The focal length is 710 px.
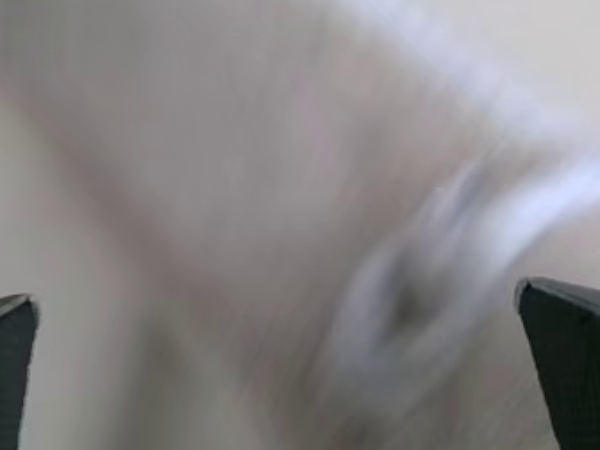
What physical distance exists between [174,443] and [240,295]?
3.2 centimetres

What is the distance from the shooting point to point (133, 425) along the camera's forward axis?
12.3 centimetres

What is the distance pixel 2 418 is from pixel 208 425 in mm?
51

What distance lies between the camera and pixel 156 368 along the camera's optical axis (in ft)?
0.429

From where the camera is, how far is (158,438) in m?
0.123

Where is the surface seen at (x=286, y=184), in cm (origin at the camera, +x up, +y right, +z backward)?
(0.9, -0.3, -15.6)

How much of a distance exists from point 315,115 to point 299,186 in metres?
0.023

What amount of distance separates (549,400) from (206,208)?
8.2 centimetres

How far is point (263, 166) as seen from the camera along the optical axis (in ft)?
0.524

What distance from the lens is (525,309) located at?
0.341ft

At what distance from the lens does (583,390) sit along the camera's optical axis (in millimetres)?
89

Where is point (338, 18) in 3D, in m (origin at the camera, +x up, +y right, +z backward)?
(0.056, 0.010, -0.197)

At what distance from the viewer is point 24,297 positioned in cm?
9.5

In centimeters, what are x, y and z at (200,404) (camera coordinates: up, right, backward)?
(-3.3, -1.8, -12.8)

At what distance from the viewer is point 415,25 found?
0.658 ft

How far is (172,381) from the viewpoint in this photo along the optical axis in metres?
0.130
